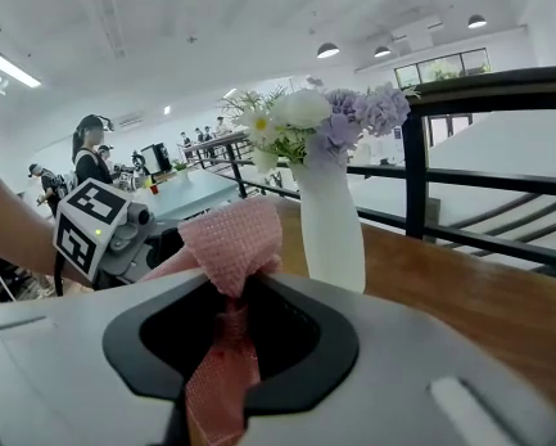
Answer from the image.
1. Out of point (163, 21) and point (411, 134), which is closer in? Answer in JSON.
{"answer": "point (411, 134)"}
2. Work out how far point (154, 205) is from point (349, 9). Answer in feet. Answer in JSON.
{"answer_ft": 20.0}
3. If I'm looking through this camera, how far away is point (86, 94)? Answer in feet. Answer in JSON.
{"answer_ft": 7.0}
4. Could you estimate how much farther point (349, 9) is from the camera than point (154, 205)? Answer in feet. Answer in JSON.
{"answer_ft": 6.4}
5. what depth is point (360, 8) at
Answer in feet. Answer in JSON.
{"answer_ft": 9.8}
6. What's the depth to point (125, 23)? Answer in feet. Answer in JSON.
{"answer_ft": 4.8}
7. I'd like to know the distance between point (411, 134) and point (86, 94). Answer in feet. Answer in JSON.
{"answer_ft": 16.4}
